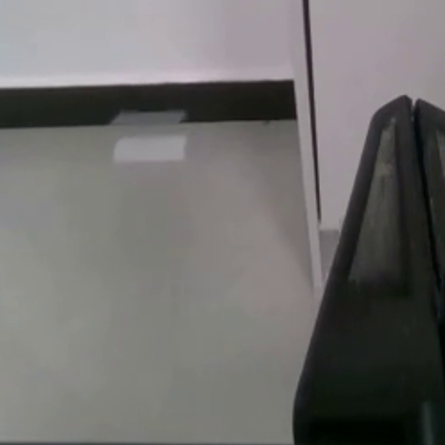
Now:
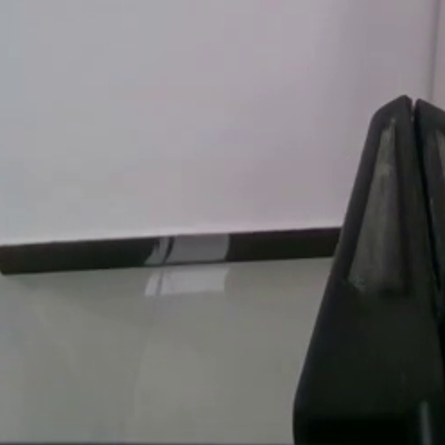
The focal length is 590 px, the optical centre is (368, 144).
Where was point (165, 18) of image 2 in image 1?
out of view
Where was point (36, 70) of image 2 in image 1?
out of view
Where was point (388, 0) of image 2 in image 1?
out of view
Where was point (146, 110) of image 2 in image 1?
out of view
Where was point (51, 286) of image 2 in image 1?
out of view
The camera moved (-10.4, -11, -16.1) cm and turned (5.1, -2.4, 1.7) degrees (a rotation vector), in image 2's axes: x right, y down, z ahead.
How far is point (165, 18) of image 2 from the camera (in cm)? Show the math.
In image 1: out of view, so can't triangulate
Depth by eye ~ 58.2 cm
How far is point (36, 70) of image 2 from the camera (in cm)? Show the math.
In image 1: out of view, so can't triangulate
Depth by eye ~ 61.3 cm
